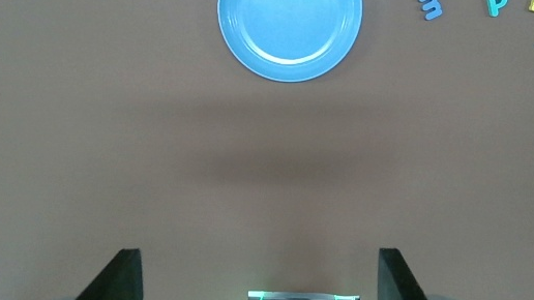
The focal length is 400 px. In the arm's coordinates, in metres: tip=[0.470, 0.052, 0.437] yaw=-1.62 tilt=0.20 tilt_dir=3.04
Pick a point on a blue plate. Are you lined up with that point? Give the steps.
Blue plate: pixel (289, 7)
Going straight down, the gripper lands at: (282, 63)
Error right in the picture: about 0.011 m
Error up in the picture: about 0.079 m
Picture right, in the arm's axes = (cos(yaw), sin(yaw)) = (cos(-1.62), sin(-1.62)) = (-0.049, -0.999)
Picture up, in the arm's axes = (-sin(yaw), cos(yaw)) = (0.999, -0.049)
Move = error right * picture right + error up * picture up = 0.011 * (-0.049, -0.999) + 0.079 * (0.999, -0.049) = (0.078, -0.015) m
Target = tip + move = (0.470, 0.052) + (0.078, -0.015) = (0.548, 0.037) m
Length of the move = sqrt(0.078^2 + (-0.015)^2) = 0.079 m
Lined up (within 0.02 m)? 0.079 >= 0.02, so no
